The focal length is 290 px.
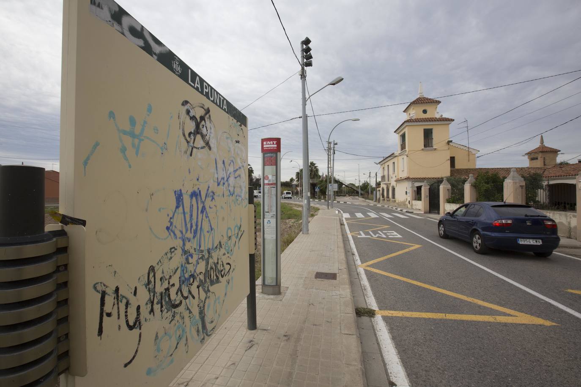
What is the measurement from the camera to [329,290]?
5.22 m

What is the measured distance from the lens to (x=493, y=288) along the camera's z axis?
5484 mm

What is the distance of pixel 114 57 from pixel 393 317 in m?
4.56

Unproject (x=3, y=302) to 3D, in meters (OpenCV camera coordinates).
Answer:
(-0.82, 0.31, 0.84)

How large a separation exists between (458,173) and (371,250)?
1141 inches

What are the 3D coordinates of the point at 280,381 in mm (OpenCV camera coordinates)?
(-90, 1709, 2682)

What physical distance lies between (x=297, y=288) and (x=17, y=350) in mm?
4730

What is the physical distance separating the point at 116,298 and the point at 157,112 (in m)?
0.98

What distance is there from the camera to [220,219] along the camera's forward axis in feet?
8.08

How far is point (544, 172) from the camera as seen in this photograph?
81.5ft

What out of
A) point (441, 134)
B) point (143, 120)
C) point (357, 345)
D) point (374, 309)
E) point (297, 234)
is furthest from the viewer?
point (441, 134)

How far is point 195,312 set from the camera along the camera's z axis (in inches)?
77.8

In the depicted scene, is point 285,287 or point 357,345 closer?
point 357,345

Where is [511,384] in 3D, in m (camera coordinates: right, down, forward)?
(2.12, 1.84, 2.83)

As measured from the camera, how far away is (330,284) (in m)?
5.55

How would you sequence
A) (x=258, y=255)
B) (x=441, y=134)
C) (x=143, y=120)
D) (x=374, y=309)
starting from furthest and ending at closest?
(x=441, y=134)
(x=258, y=255)
(x=374, y=309)
(x=143, y=120)

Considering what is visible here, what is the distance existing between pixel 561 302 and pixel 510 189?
11661 mm

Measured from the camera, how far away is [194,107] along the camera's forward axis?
2.03m

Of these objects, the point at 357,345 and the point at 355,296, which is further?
the point at 355,296

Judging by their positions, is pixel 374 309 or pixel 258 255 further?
pixel 258 255

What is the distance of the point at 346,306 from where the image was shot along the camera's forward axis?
4.47 metres

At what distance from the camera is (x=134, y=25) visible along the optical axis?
1.48 meters

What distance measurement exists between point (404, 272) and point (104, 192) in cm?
665
